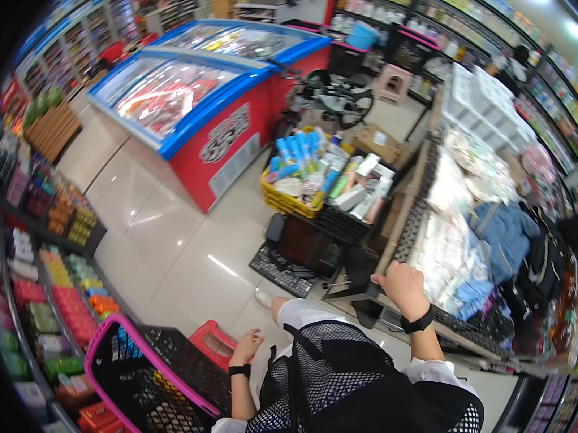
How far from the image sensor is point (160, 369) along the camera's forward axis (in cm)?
41.7

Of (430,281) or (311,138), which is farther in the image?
(311,138)

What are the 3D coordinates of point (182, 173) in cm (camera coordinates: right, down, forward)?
(-56.6, -22.6, 105.6)

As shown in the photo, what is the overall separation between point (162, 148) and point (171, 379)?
0.91 m

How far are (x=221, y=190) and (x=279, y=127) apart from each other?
1.889 ft

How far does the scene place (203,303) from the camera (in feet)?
5.18

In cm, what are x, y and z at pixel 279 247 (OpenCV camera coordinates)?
(-5.4, 17.7, 125.7)

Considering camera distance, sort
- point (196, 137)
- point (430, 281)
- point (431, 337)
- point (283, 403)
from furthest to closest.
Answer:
point (196, 137), point (430, 281), point (431, 337), point (283, 403)

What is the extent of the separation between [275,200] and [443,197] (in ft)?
3.48

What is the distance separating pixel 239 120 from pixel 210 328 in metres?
1.24

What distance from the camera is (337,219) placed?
1.17 metres

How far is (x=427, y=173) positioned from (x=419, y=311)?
1.997 feet

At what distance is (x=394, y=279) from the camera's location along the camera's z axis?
0.34 m

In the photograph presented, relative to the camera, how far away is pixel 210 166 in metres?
1.23

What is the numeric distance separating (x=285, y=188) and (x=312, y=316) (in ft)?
2.86

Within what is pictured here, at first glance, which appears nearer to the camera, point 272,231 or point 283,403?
point 283,403

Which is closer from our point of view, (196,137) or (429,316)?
(429,316)

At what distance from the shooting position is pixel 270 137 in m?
1.58

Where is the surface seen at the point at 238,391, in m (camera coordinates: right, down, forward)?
(-0.135, 0.413, 0.398)

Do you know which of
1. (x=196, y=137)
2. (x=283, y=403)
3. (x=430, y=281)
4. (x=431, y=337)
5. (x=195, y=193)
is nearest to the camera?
(x=283, y=403)

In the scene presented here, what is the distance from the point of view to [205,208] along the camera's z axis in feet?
4.65

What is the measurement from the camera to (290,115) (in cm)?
135.7

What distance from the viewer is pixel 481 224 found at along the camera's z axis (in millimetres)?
463
